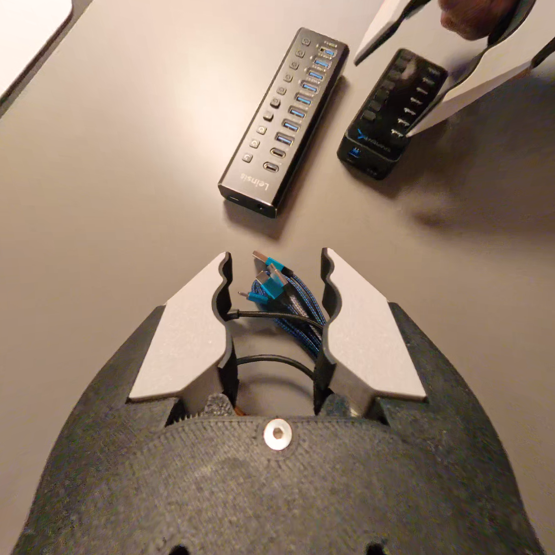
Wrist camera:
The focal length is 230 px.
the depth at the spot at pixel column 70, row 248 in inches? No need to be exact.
7 inches
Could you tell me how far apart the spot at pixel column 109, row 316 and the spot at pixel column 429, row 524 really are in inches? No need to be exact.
8 inches
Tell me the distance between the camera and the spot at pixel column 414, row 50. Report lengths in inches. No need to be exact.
9 inches
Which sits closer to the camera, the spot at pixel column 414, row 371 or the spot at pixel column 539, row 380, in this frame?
the spot at pixel column 414, row 371
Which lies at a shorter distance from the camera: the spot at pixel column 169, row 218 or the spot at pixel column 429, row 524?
the spot at pixel column 429, row 524
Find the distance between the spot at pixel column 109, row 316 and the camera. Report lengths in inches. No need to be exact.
7 inches
